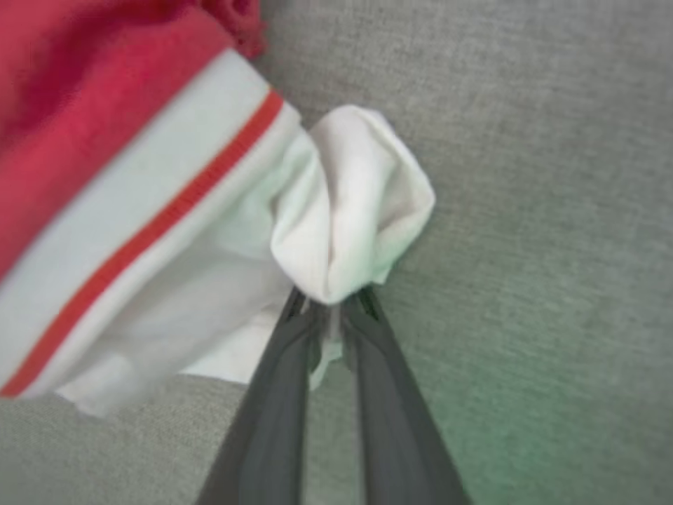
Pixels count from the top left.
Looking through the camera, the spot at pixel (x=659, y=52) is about 0.074 m away.
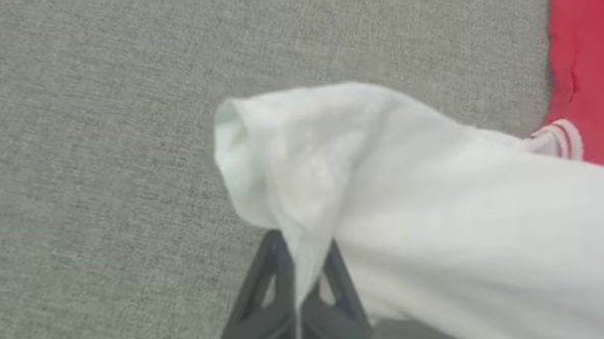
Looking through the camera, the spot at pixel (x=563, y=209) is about 0.099 m away.
